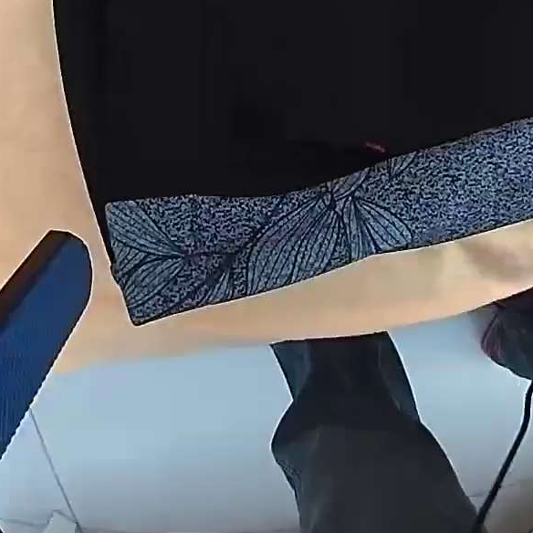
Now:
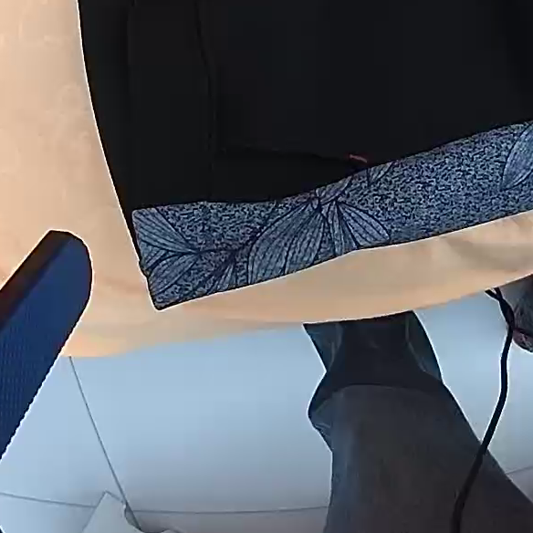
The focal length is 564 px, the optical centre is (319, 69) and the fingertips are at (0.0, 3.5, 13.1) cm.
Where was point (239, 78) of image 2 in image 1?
[241, 49]
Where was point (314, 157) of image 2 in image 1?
[325, 146]
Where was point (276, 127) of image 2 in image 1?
[283, 108]
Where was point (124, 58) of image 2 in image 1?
[102, 28]
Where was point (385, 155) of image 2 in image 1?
[407, 145]
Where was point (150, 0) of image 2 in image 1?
out of view
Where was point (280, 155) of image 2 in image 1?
[286, 143]
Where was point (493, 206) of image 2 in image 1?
[524, 205]
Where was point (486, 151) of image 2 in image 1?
[519, 143]
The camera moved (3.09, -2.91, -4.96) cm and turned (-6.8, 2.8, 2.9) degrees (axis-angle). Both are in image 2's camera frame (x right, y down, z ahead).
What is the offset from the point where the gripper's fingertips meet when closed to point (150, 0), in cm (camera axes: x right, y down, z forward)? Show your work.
Same point in image 1: out of view, so can't triangulate
Estimated depth: about 32.2 cm
Right of the camera: about -10.0 cm
Down from the camera: about -4.1 cm
From the fingertips = (right, down, depth) - fingertips = (-10.0, -4.1, 32.2) - (0.0, 3.5, 13.1) = (-10.0, -7.6, 19.1) cm
Is that point where the fingertips would close? no
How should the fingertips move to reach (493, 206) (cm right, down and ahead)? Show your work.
Same point in image 1: (524, 205)
Lens distortion: too large to triangulate
Estimated depth: about 30.5 cm
Right of the camera: about 9.9 cm
Down from the camera: about 7.8 cm
From the fingertips = (right, down, depth) - fingertips = (9.9, 7.8, 30.5) - (0.0, 3.5, 13.1) = (9.9, 4.3, 17.4) cm
Is that point where the fingertips would close? no
